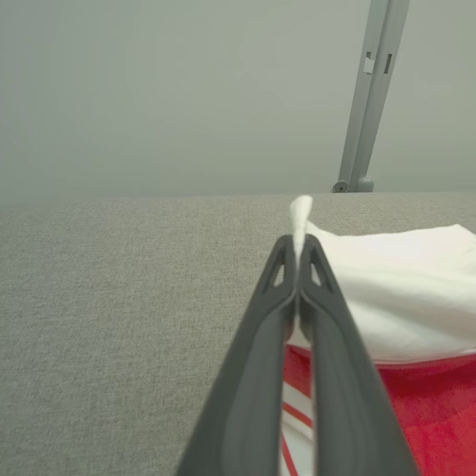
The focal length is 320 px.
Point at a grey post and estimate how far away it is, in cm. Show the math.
Position in the image: (369, 92)
Endpoints: (353, 92), (385, 98)
Apparent size = √((385 - 353)² + (98 - 92)²) = 33 px
True size ≈ 6.0 cm
Depth = focal length · true size / apparent size = 320 · 6.0 / 33 = 58.2 cm
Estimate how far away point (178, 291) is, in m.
0.237
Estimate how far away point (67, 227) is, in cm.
29.1
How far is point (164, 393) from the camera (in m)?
0.177
